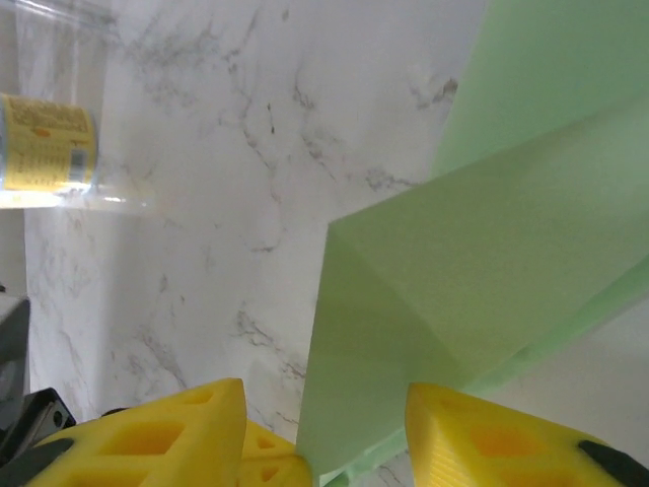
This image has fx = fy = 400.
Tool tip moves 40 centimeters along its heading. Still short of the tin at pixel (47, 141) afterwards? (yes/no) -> no
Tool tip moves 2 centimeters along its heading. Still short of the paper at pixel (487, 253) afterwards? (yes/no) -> no
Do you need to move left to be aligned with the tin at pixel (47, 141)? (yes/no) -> yes
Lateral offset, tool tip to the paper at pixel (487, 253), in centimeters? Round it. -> Best guess: 4 centimeters right.
